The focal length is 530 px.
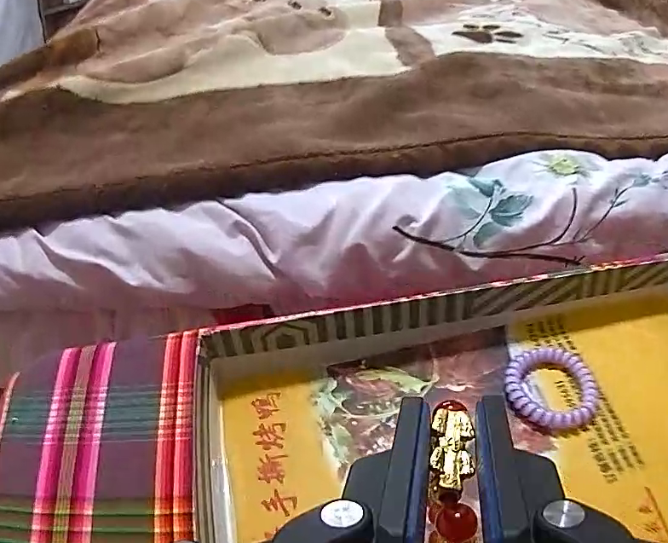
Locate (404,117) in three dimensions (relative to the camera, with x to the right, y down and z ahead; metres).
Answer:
(0.081, -0.187, 0.614)

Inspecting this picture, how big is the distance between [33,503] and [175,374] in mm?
117

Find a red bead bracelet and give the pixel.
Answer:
(454,531)

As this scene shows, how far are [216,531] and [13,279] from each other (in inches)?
14.40

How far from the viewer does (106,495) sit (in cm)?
23.7

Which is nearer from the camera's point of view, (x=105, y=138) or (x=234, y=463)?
(x=234, y=463)

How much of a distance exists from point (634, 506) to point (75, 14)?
2.496 metres

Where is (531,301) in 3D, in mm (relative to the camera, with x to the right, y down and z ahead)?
(113, 17, 285)

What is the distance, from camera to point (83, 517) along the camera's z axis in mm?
228

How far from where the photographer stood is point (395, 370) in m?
0.280

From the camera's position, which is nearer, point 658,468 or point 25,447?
point 658,468

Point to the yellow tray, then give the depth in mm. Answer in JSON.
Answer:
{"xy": [463, 314], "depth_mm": 284}

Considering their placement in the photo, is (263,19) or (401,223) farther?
(263,19)

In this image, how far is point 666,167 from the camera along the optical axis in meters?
0.509

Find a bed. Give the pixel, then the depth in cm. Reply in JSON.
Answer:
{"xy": [376, 89], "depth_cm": 66.6}

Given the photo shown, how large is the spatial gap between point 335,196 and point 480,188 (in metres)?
0.141

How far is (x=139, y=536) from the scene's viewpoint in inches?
8.69

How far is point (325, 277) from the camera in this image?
0.472 meters

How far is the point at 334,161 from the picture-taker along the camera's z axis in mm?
521

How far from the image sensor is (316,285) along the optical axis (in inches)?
18.69
